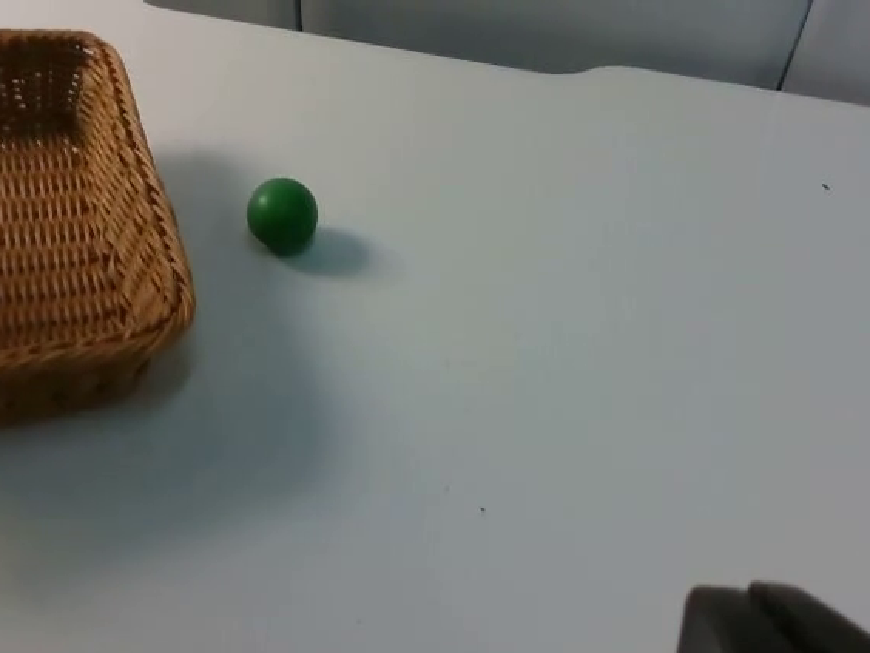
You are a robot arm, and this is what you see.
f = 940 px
How wide is the ball from the gripper's point of view?
1.8 inches.
How far does the camera sit from the basket?
22.7 inches.
